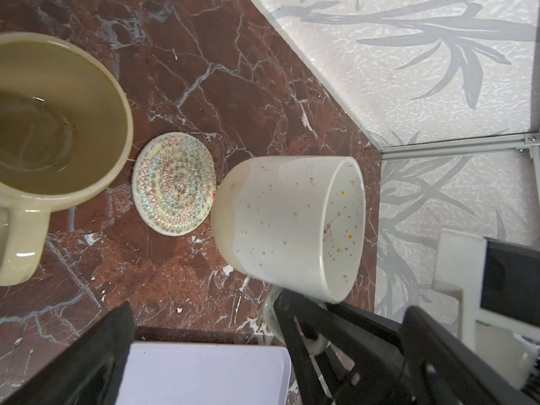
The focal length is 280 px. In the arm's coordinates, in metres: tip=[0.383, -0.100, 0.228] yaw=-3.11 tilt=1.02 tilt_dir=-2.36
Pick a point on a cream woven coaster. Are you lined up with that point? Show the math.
Cream woven coaster: at (174, 183)
Where the gripper would land, going straight down: (62, 257)
Error right in the image ≈ 0.095 m
Error up in the image ≈ 0.064 m
Image right, in the arm's axes = (cos(yaw), sin(yaw)) = (cos(-3.11), sin(-3.11)) = (-1.000, -0.032)
Image up, in the arm's axes = (-sin(yaw), cos(yaw)) = (0.032, -1.000)
Move = error right × image right + error up × image up = 0.095 × (-1.000, -0.032) + 0.064 × (0.032, -1.000) = (-0.093, -0.067) m
Target = tip + move = (0.383, -0.100) + (-0.093, -0.067) = (0.290, -0.167) m
Length of the move = √((-0.093)² + (-0.067)²) = 0.115 m
Lined up (within 0.02 m)? 0.115 ≥ 0.02, so no
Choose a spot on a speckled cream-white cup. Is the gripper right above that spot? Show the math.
Speckled cream-white cup: at (291, 225)
Where the gripper would land, going straight down: (62, 257)
Error right in the image ≈ 0.061 m
Error up in the image ≈ 0.028 m
Image right, in the arm's axes = (cos(yaw), sin(yaw)) = (cos(-3.11), sin(-3.11)) = (-1.000, -0.032)
Image up, in the arm's axes = (-sin(yaw), cos(yaw)) = (0.032, -1.000)
Move = error right × image right + error up × image up = 0.061 × (-1.000, -0.032) + 0.028 × (0.032, -1.000) = (-0.060, -0.030) m
Target = tip + move = (0.383, -0.100) + (-0.060, -0.030) = (0.323, -0.130) m
Length of the move = √((-0.060)² + (-0.030)²) = 0.067 m
Lined up (within 0.02 m)? 0.067 ≥ 0.02, so no
